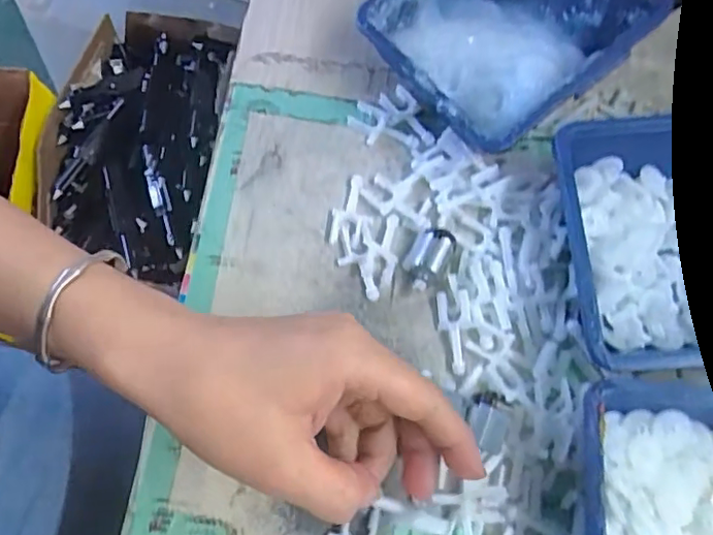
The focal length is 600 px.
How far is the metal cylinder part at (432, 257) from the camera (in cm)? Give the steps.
Opposite edges: (444, 229), (413, 286)
True size ≈ 3.3 cm
Size in the image = √((444 - 413)² + (286 - 229)²) = 65 px
Depth = focal length × true size / size in the image = 600 × 3.3 / 65 = 30.5 cm
